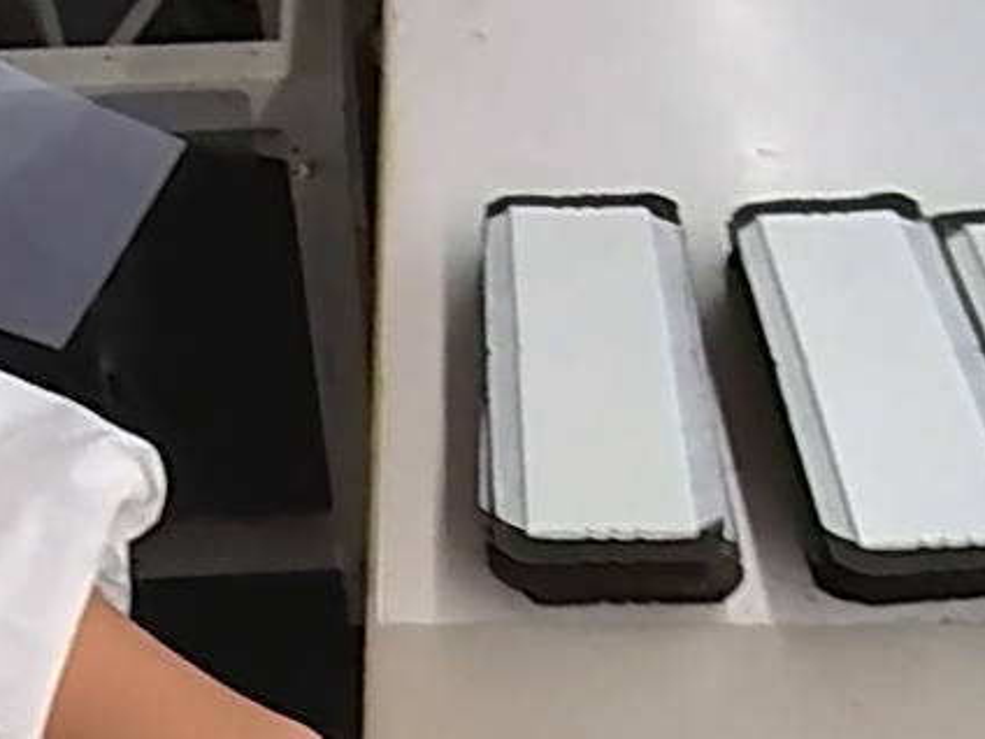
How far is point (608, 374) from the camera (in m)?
0.456
